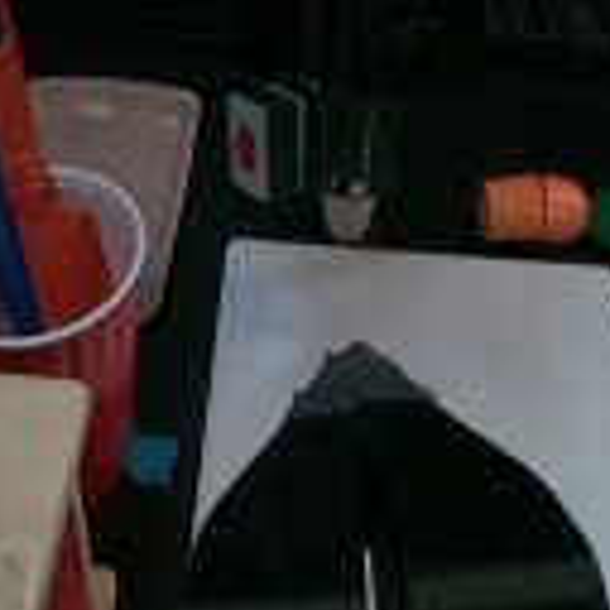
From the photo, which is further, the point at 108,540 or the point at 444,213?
the point at 444,213

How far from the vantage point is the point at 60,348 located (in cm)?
30.8

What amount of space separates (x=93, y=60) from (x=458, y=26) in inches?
13.49

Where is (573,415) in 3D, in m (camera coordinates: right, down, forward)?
(0.153, 0.047, 0.418)

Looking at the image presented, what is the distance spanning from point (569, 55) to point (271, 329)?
0.382 metres

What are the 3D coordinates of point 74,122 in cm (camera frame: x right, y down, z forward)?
(-18.0, -10.8, 58.3)

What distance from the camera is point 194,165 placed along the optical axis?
554 millimetres

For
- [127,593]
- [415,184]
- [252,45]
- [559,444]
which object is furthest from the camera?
[252,45]

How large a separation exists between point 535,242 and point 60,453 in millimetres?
342

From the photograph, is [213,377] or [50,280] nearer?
[50,280]

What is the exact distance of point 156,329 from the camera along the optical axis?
0.449 metres

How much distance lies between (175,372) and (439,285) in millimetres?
174

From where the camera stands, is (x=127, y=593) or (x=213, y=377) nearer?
(x=127, y=593)

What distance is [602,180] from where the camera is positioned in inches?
22.24

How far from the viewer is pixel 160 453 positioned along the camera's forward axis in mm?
393

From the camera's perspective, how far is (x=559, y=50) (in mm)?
666

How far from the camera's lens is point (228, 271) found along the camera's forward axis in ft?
1.582

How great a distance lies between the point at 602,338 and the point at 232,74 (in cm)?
35.0

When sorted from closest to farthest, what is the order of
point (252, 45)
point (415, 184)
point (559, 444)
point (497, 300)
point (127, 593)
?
point (127, 593) < point (559, 444) < point (497, 300) < point (415, 184) < point (252, 45)

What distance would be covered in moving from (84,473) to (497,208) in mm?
287

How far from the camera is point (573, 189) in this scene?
1.606ft

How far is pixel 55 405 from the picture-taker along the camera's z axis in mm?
278

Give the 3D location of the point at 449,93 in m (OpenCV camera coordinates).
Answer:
(0.126, -0.138, 0.635)
